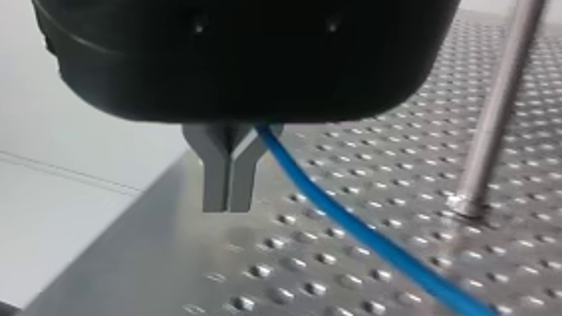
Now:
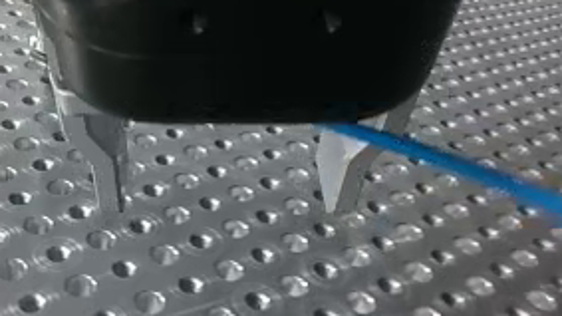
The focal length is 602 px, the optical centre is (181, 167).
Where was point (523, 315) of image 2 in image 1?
out of view
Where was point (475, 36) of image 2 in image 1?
out of view
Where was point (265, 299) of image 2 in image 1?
out of view
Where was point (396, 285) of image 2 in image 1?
out of view
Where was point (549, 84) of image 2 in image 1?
out of view
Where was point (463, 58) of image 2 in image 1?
out of view
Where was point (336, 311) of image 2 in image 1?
out of view
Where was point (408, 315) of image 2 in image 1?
out of view
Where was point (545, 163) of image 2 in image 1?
out of view
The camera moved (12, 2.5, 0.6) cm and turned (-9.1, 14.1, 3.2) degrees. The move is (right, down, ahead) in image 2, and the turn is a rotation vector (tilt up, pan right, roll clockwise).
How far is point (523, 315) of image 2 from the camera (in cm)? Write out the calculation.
In image 1: out of view, so can't triangulate
Depth by eye ≈ 18.7 cm
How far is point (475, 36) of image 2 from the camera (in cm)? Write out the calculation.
In image 1: out of view, so can't triangulate
Depth by eye ≈ 39.0 cm
